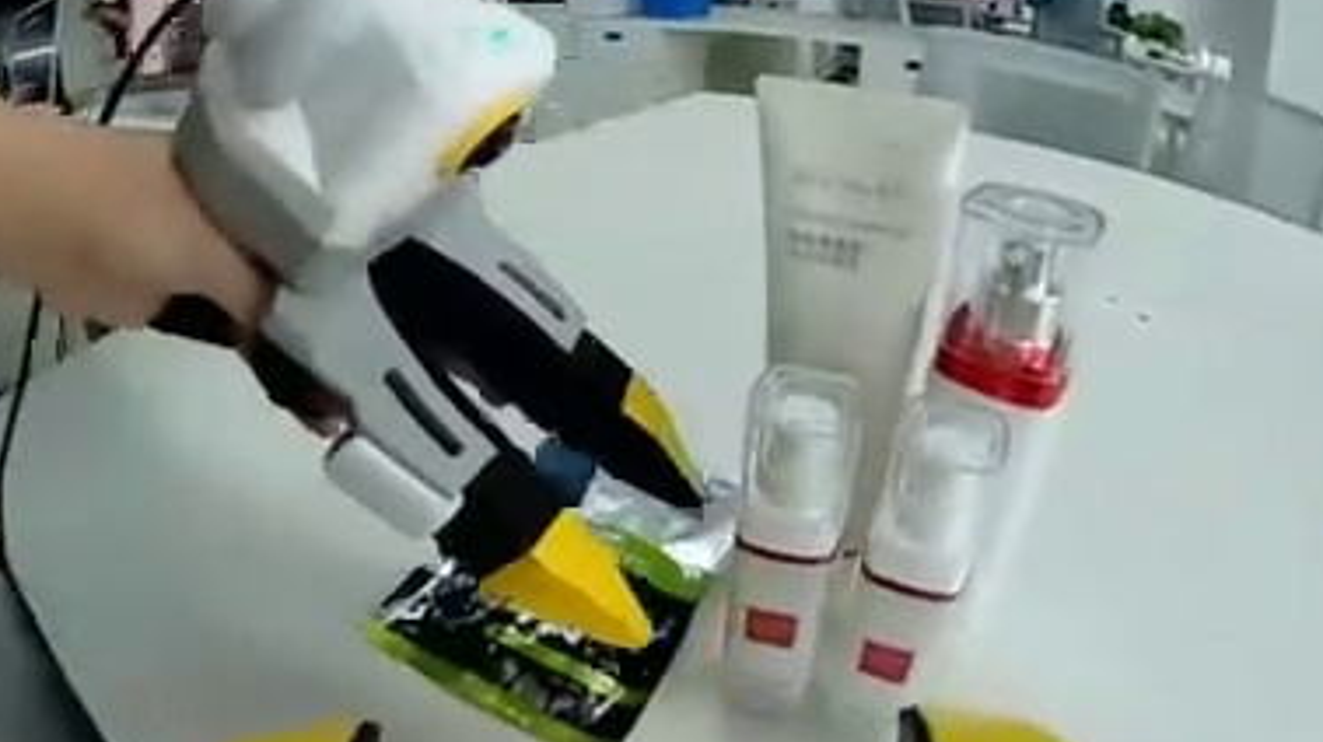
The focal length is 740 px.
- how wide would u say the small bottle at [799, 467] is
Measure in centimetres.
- Around 2.7 centimetres.
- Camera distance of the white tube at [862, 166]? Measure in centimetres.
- Around 18.9 centimetres.
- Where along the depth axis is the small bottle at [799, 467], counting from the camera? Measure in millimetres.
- Around 173 millimetres.
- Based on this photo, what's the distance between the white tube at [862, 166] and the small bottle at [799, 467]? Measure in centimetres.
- Around 8.5 centimetres.
